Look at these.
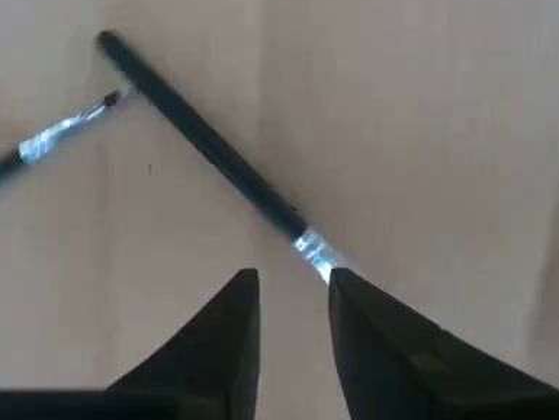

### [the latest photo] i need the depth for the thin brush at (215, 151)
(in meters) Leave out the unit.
0.141

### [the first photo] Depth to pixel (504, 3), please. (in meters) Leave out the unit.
0.138

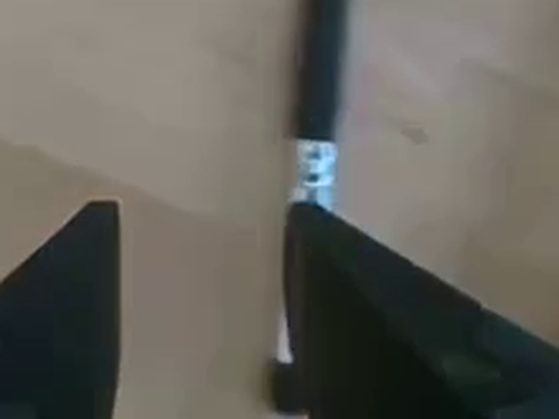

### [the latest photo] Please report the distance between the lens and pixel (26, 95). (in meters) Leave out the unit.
0.140

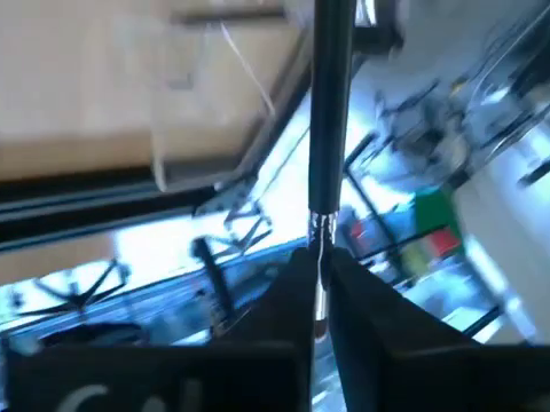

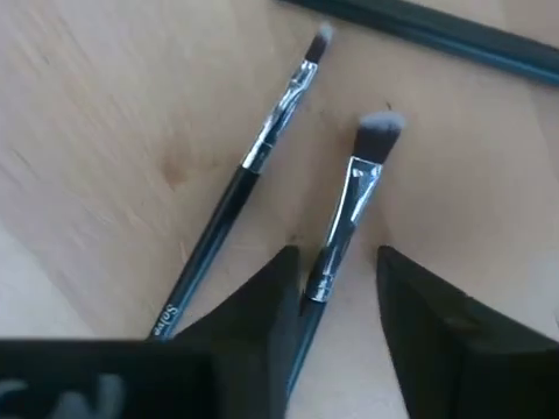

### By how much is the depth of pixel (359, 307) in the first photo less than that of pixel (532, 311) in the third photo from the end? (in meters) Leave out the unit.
0.095

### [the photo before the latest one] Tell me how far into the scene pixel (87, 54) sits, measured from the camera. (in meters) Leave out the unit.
0.210

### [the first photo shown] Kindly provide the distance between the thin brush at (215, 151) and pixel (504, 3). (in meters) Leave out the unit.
0.092

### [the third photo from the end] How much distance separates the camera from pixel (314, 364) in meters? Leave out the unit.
0.099

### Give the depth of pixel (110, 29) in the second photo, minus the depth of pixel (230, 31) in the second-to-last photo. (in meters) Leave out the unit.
-0.099

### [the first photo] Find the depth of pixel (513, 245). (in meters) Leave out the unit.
0.156

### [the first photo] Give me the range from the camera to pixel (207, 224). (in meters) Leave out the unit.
0.148

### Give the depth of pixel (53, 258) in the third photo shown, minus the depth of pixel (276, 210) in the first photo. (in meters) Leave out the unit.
0.233

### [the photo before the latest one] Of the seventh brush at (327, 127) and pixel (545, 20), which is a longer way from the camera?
pixel (545, 20)

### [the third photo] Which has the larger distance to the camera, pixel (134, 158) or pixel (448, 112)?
pixel (448, 112)

